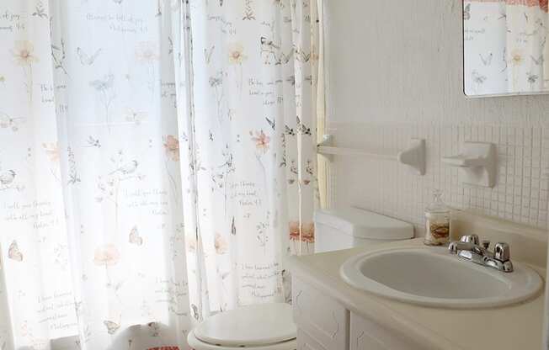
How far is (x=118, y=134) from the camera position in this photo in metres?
2.09

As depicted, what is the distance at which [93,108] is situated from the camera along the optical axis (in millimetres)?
2047

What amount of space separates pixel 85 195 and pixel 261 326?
0.87m

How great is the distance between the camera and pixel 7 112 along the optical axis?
193cm

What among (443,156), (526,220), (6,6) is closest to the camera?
(526,220)

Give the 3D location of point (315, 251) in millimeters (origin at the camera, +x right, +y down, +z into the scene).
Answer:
(169, 319, 2170)

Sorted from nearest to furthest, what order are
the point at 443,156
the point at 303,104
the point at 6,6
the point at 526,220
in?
the point at 526,220 → the point at 443,156 → the point at 6,6 → the point at 303,104

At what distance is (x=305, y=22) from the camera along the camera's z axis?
7.30 feet

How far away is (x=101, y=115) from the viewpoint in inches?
81.0

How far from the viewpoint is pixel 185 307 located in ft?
7.16

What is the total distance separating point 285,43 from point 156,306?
1.24 metres

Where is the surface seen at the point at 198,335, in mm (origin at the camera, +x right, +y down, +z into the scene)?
(-254, 534, 1746)

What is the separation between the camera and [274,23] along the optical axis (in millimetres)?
2207

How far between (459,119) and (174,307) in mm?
1372

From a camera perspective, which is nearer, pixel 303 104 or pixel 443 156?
pixel 443 156

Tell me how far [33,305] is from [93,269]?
25 cm

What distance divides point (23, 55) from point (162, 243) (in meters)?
0.90

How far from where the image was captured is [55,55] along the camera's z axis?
1951 millimetres

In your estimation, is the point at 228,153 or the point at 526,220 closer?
the point at 526,220

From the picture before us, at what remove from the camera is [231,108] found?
221cm

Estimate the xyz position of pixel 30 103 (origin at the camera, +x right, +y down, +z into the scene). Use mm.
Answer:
(-912, -266, 1962)

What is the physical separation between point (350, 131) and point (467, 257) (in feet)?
2.92
